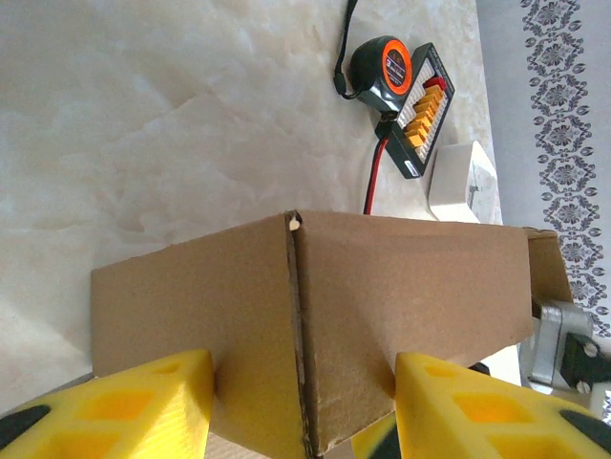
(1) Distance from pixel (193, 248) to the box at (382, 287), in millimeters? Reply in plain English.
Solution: As the crow flies, the box at (382, 287) to pixel (193, 248) is 53 millimeters.
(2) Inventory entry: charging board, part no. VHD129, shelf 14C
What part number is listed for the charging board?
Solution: VHD129
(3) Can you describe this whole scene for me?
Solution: Two yellow gripper fingers reach in from the bottom of the view, with a brown cardboard box between them. Behind it is a pale marbled surface holding a round black and orange item, a black board with a row of yellow connectors, and a white object. Along the right side is a grey surface with a dark ornamental pattern.
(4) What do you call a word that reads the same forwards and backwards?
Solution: A word that reads the same in both directions is called a palindrome.
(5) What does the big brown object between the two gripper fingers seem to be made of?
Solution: It seems to be made of cardboard.
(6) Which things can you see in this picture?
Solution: I can see yellow gripper fingers, a cardboard box, a round black and orange item with a strap, a black board with yellow connectors, a red and black wire, and a white object.
